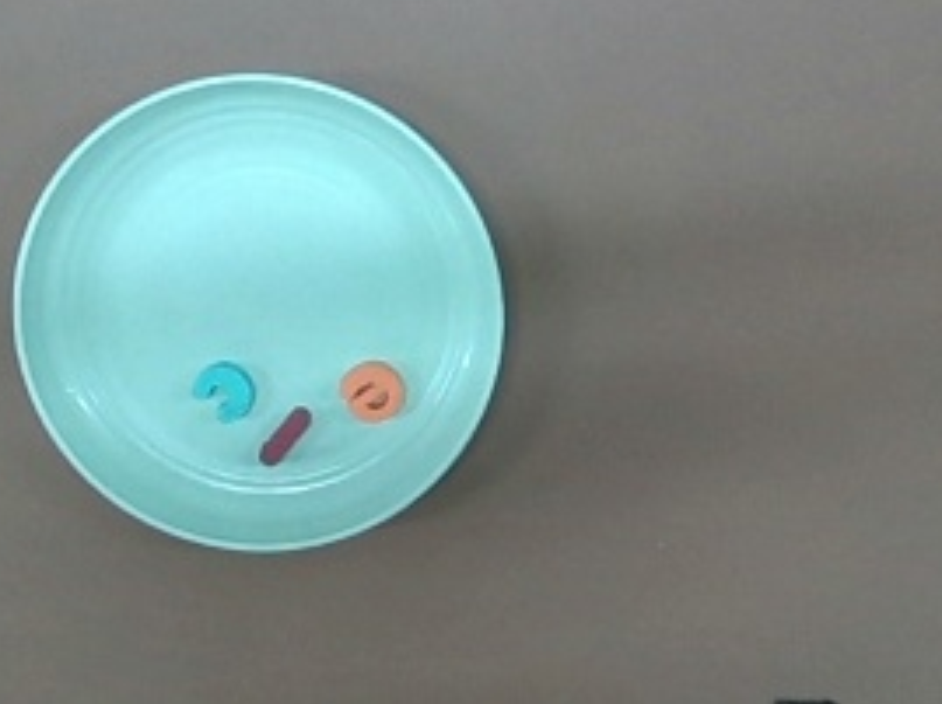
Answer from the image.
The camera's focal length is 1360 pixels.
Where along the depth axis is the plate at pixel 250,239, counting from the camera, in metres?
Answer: 0.564 metres
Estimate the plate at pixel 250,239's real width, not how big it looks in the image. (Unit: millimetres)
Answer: 197 millimetres
